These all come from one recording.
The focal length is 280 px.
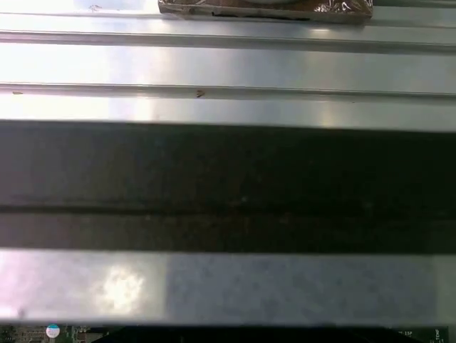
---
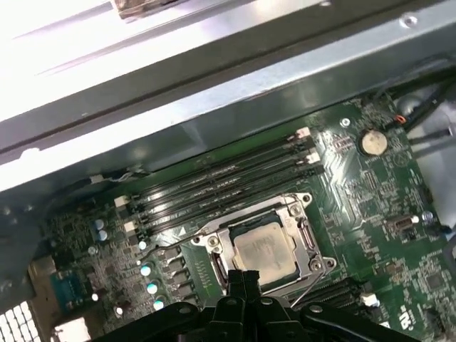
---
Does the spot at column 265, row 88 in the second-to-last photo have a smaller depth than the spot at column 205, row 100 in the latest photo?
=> no
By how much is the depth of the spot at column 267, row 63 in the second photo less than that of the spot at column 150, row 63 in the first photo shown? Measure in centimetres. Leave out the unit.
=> 13.0
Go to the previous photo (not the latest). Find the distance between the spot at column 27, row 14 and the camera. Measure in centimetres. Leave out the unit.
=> 21.0
